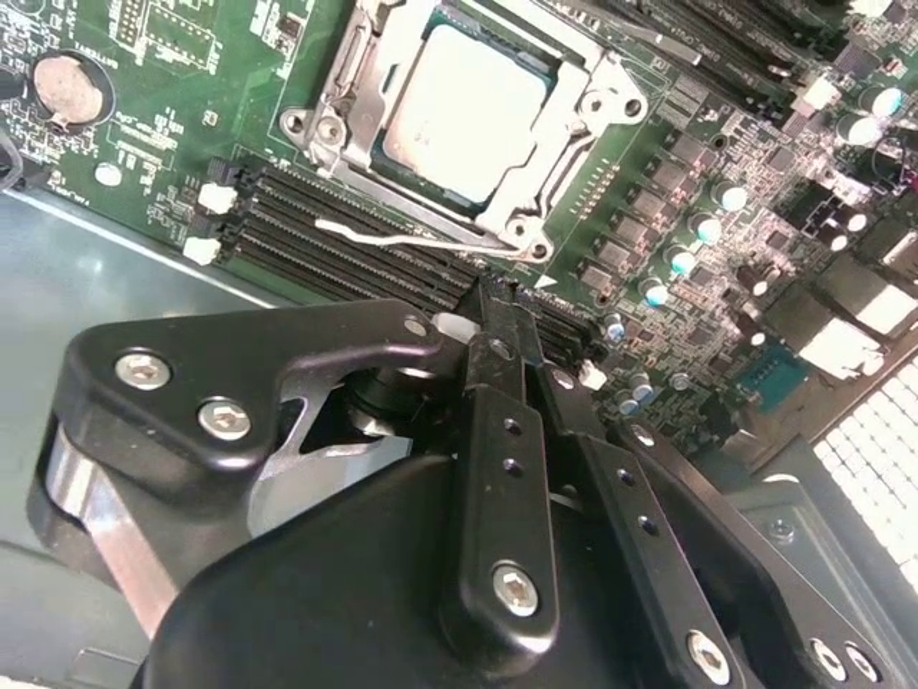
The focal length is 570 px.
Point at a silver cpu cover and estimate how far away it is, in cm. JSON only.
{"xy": [495, 132], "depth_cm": 17.8}
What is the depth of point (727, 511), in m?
0.103
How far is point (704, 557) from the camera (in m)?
0.096
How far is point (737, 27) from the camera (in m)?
0.166
